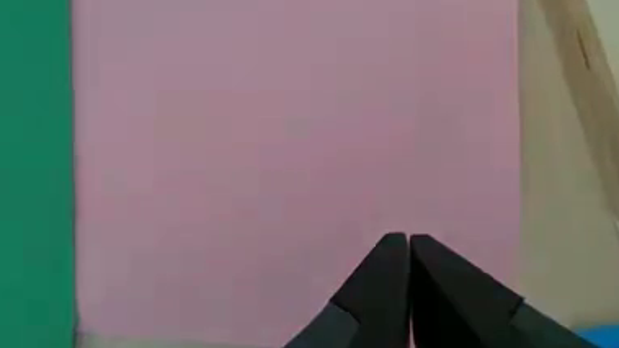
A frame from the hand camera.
From this vantage point, how far off is the surface at <472, 93>? Reply in plain English.
Looking through the camera, the surface at <472, 93> is about 13.4 centimetres away.

For the log: distance between the surface at <214, 136> and the surface at <57, 209>? Reply in plain English.
The distance from the surface at <214, 136> to the surface at <57, 209> is 4.1 centimetres.

Need depth of the surface at <57, 209> from the camera. Reply in plain English.
The surface at <57, 209> has a depth from the camera of 13.3 centimetres.

Let me know the depth of the surface at <214, 136>. Reply in plain English.
The surface at <214, 136> is at a depth of 13.5 centimetres.

Looking at this photo, what's the depth of the surface at <441, 280>? Reply in plain English.
The camera is separated from the surface at <441, 280> by 8.0 centimetres.

From the camera, how far is the surface at <289, 146>? Reply in plain English.
The camera is separated from the surface at <289, 146> by 13.3 centimetres.

